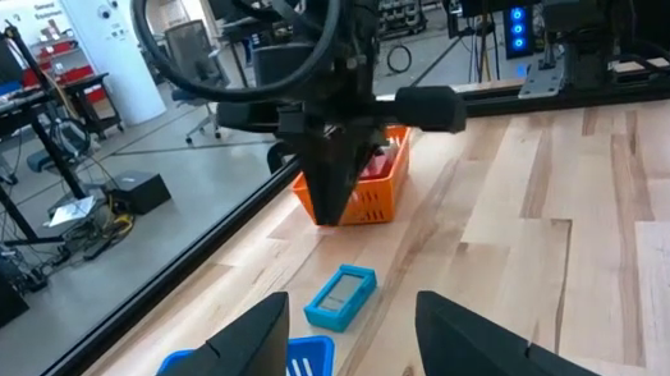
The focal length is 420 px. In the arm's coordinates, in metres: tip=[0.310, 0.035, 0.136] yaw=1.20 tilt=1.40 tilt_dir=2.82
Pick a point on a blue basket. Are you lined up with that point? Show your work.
Blue basket: pixel (311, 349)
Going straight down, the gripper lands: below the image
Offset right in the image ≈ -0.042 m
Offset up in the image ≈ 0.093 m
Image right, in the arm's axes = (cos(yaw), sin(yaw)) = (cos(1.20), sin(1.20)) = (0.362, 0.932)
Image up, in the arm's axes = (-sin(yaw), cos(yaw)) = (-0.932, 0.362)
Move = offset right · image right + offset up · image up = -0.042 · (0.362, 0.932) + 0.093 · (-0.932, 0.362) = (-0.102, -0.005) m
New position = tip + move = (0.310, 0.035) + (-0.102, -0.005) = (0.208, 0.030) m
Length of the move = √((-0.102)² + (-0.005)²) = 0.102 m
Lined up (within 0.02 m)? 0.102 ≥ 0.02, so no
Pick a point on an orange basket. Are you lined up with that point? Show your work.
Orange basket: pixel (371, 205)
Going straight down, the gripper lands: below the image
Offset right in the image ≈ 0.014 m
Offset up in the image ≈ 0.307 m
Image right, in the arm's axes = (cos(yaw), sin(yaw)) = (cos(1.20), sin(1.20)) = (0.362, 0.932)
Image up, in the arm's axes = (-sin(yaw), cos(yaw)) = (-0.932, 0.362)
Move = offset right · image right + offset up · image up = 0.014 · (0.362, 0.932) + 0.307 · (-0.932, 0.362) = (-0.281, 0.124) m
New position = tip + move = (0.310, 0.035) + (-0.281, 0.124) = (0.029, 0.159) m
Length of the move = √((-0.281)² + 0.124²) = 0.307 m
Lined up (within 0.02 m)? 0.307 ≥ 0.02, so no
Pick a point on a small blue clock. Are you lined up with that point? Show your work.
Small blue clock: pixel (340, 299)
Going straight down, the gripper lands: below the image
Offset right in the image ≈ -0.029 m
Offset up in the image ≈ 0.181 m
Image right, in the arm's axes = (cos(yaw), sin(yaw)) = (cos(1.20), sin(1.20)) = (0.362, 0.932)
Image up, in the arm's axes = (-sin(yaw), cos(yaw)) = (-0.932, 0.362)
Move = offset right · image right + offset up · image up = -0.029 · (0.362, 0.932) + 0.181 · (-0.932, 0.362) = (-0.179, 0.038) m
New position = tip + move = (0.310, 0.035) + (-0.179, 0.038) = (0.131, 0.073) m
Length of the move = √((-0.179)² + 0.038²) = 0.183 m
Lined up (within 0.02 m)? 0.183 ≥ 0.02, so no
